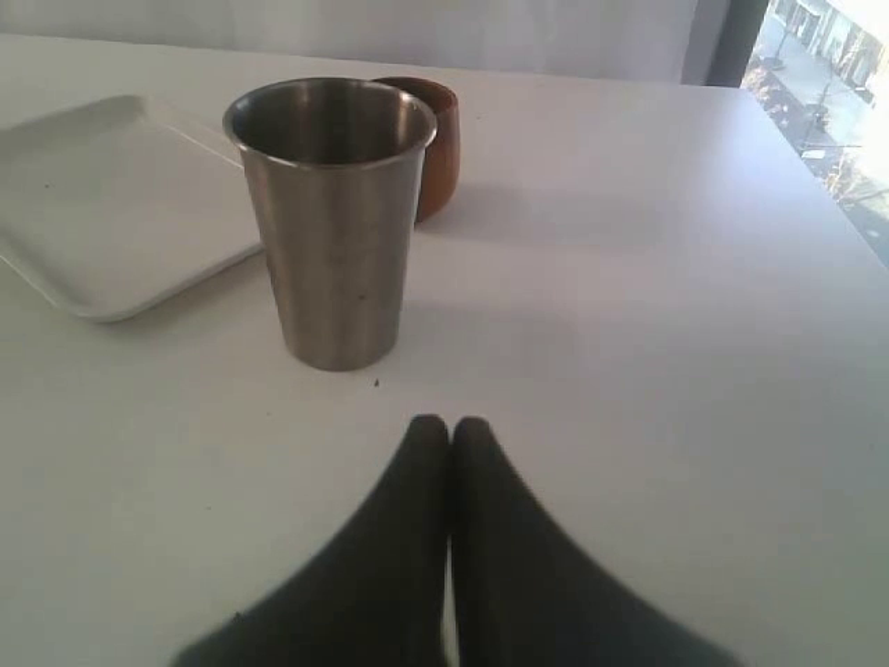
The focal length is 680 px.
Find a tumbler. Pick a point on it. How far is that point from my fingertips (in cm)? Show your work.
Where the fingertips would meet: at (451, 497), depth ~ 12.0 cm
Tumbler: at (335, 224), depth ~ 27.5 cm
Forward = object depth - fingertip depth = 27.5 - 12.0 = 15.5 cm
Right of the fingertips ~ -4.5 cm
Down from the fingertips ~ -6.6 cm
Straight-line distance = sqrt(forward**2 + right**2 + down**2) = sqrt(15.5**2 + (-4.5)**2 + (-6.6)**2) = 17.4 cm
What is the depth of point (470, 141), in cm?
57.9
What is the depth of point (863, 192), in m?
1.661
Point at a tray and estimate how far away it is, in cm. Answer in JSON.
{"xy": [97, 209], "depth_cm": 45.6}
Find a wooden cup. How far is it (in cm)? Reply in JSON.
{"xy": [442, 167], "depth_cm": 44.2}
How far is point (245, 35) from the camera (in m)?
0.738
